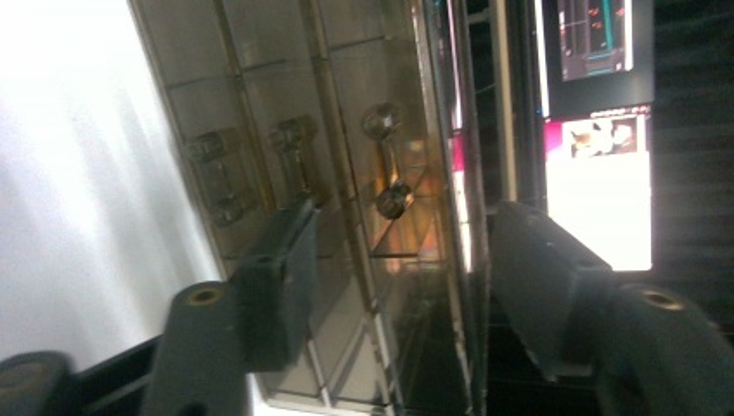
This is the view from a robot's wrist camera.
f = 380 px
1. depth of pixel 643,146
149.2cm
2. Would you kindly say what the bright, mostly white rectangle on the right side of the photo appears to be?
It appears to be a lit display screen.
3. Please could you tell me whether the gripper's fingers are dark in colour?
Yes, the gripper's fingers are dark.
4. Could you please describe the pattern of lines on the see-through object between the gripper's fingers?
Straight lines cross it lengthwise and crosswise, dividing it into rectangular sections.
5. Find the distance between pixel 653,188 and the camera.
166.2cm
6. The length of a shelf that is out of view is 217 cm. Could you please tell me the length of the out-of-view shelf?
The out-of-view shelf is 217 cm long.
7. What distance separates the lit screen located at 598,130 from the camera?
148.5cm
